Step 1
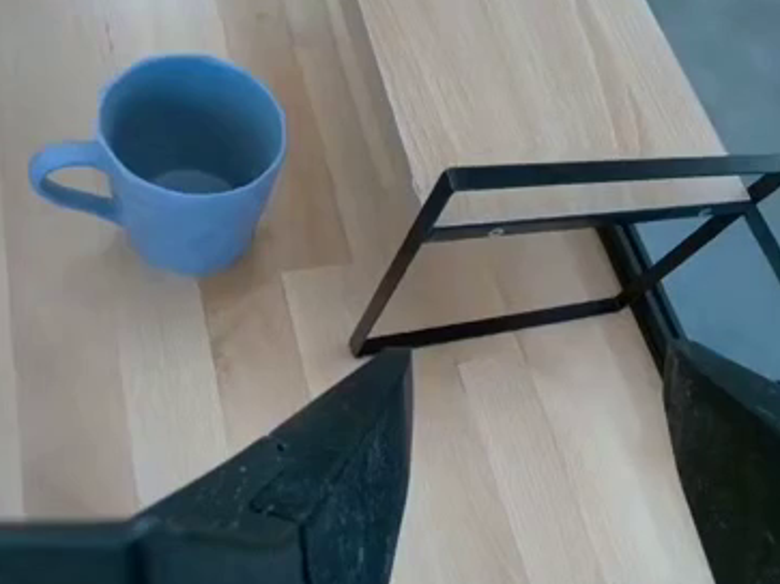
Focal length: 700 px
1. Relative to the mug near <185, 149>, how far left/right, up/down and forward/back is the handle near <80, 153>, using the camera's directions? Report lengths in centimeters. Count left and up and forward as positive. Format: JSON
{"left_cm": 1.6, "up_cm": -1.5, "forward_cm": -8.1}
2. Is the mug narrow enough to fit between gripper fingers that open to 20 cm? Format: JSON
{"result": true}
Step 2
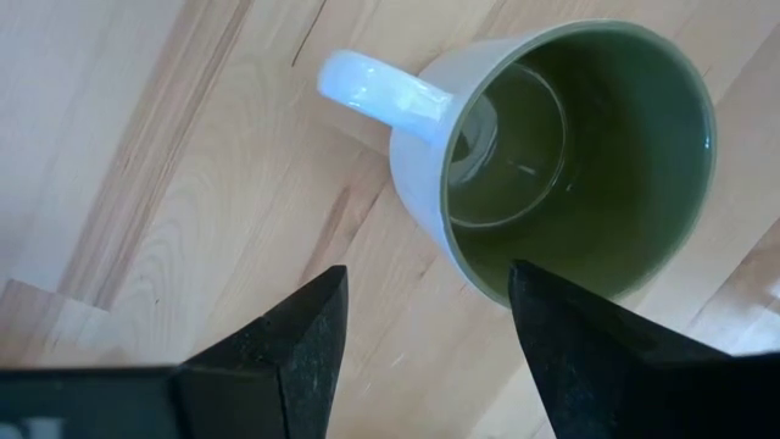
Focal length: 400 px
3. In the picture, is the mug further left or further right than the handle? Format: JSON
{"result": "right"}
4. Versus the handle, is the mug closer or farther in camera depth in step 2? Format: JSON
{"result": "farther"}
